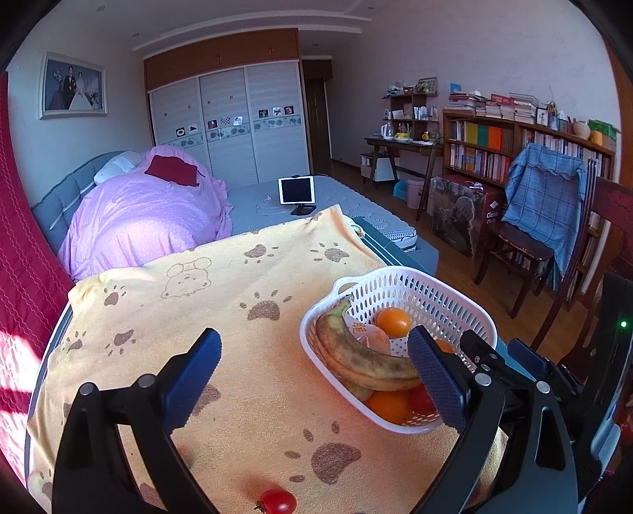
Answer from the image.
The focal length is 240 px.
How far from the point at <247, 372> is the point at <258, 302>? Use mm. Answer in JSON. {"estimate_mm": 111}
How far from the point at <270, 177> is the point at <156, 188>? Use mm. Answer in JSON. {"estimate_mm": 2672}
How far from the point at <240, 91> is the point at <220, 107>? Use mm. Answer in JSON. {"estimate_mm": 374}
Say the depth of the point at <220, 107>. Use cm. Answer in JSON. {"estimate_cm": 287.4}
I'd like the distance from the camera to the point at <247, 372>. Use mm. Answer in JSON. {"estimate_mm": 250}
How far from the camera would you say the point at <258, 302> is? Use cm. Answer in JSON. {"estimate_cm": 33.8}
